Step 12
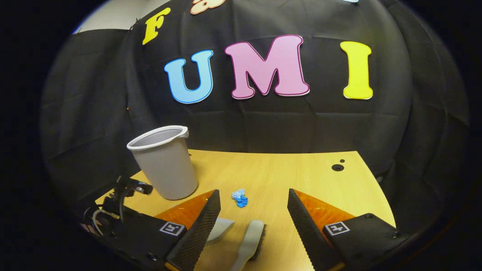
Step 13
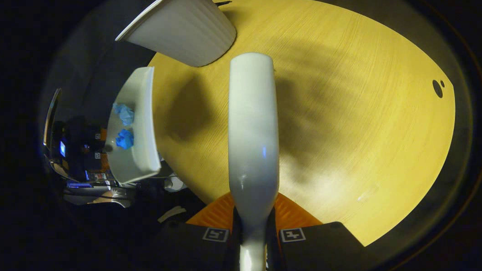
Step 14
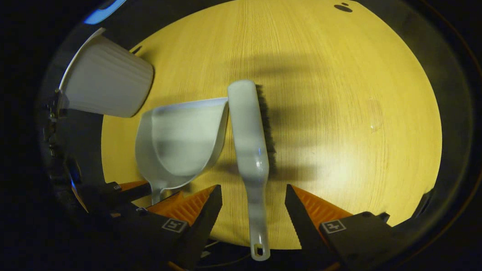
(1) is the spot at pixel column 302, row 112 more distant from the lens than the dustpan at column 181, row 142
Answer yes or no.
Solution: No.
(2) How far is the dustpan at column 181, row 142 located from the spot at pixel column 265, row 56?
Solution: ~22.9 centimeters.
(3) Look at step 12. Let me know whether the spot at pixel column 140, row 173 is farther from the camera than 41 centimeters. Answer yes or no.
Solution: Yes.
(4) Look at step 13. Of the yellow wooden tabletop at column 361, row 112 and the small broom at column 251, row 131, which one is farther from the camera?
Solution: The yellow wooden tabletop.
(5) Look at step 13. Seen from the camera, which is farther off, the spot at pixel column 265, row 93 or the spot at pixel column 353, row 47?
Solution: The spot at pixel column 353, row 47.
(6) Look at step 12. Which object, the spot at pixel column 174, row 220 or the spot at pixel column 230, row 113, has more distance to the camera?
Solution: The spot at pixel column 230, row 113.
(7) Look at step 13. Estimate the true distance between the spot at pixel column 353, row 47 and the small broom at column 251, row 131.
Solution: ~28.1 centimeters.
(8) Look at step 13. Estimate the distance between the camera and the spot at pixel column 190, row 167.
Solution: ~33.4 centimeters.
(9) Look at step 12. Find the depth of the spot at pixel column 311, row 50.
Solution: ~44.1 centimeters.
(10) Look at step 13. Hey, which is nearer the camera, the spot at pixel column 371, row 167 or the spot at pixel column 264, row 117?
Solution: The spot at pixel column 264, row 117.
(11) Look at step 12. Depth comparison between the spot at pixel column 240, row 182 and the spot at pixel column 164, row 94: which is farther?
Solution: The spot at pixel column 164, row 94.
